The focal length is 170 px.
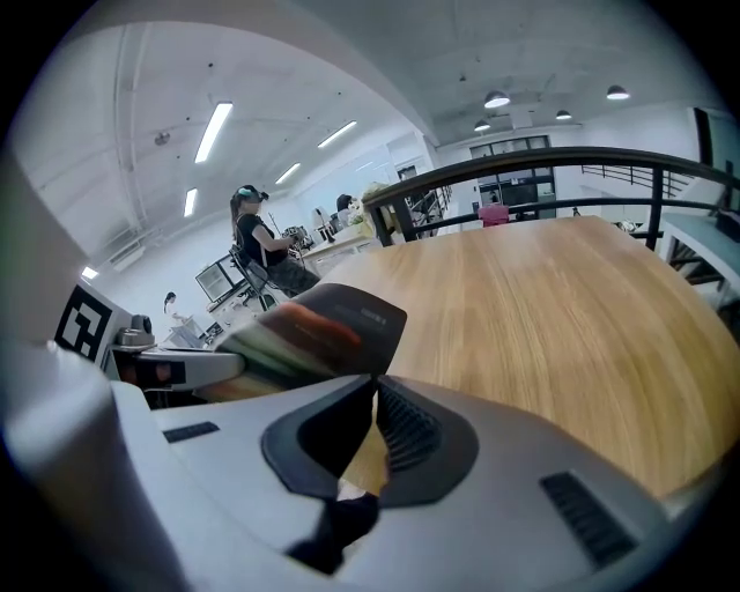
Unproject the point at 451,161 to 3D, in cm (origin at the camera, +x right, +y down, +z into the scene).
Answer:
(258.2, -427.9, 469.2)

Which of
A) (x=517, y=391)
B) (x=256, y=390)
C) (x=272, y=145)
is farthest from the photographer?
(x=272, y=145)

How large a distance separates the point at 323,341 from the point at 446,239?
1.995 feet

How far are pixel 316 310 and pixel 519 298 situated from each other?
34.3cm

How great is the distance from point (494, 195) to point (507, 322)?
280.07 inches

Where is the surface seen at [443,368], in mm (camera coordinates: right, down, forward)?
(101, 113, 229)

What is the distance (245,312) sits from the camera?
370.9cm

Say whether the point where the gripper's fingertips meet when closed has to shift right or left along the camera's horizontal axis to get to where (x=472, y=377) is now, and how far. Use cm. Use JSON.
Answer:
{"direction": "right", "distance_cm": 13.8}

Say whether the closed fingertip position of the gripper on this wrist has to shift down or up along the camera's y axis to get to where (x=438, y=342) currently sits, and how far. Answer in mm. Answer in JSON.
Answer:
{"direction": "down", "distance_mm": 34}

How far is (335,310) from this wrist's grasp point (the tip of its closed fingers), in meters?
0.11

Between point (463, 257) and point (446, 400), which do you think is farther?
point (463, 257)

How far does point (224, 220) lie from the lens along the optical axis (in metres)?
4.20

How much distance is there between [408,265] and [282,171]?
655.2 centimetres

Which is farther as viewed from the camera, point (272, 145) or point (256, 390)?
point (272, 145)

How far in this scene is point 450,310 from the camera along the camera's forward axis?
32.0 cm

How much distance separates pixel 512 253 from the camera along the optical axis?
0.38 m

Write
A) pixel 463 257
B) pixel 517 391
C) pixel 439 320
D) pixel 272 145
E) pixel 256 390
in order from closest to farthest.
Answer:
pixel 256 390, pixel 517 391, pixel 439 320, pixel 463 257, pixel 272 145

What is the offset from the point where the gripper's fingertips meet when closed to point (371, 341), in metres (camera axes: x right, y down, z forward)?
(0.005, 0.005, 0.083)

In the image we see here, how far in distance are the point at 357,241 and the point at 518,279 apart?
118.4 centimetres

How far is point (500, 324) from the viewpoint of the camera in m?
0.24

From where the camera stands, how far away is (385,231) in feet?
3.06

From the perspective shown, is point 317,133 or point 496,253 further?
point 317,133

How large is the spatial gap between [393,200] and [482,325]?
0.71m

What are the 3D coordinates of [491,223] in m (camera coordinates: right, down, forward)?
(0.494, -0.278, 0.617)

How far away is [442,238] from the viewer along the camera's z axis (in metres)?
0.65

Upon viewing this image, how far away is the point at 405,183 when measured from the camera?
702 millimetres

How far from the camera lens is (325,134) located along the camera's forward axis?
3890 millimetres
